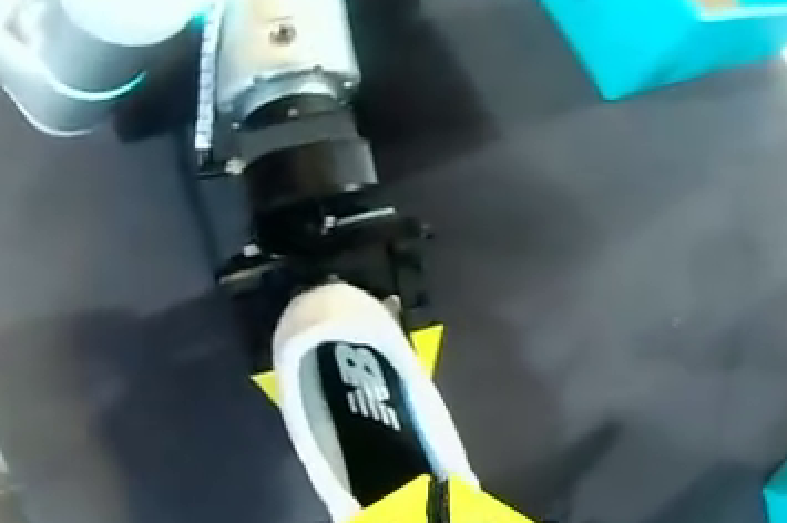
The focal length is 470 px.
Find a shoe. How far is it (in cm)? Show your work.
Pixel: (366, 415)
Opposite edges: (286, 429), (426, 373)
Apparent size = sqrt((426 - 286)^2 + (429 - 373)^2) = 151 px
Physical size: about 8.3 cm
Distance from the camera = focal length * physical size / apparent size = 470 * 8.3 / 151 = 25.8 cm
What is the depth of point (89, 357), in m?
0.292
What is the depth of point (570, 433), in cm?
34.5
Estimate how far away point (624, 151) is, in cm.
36.5
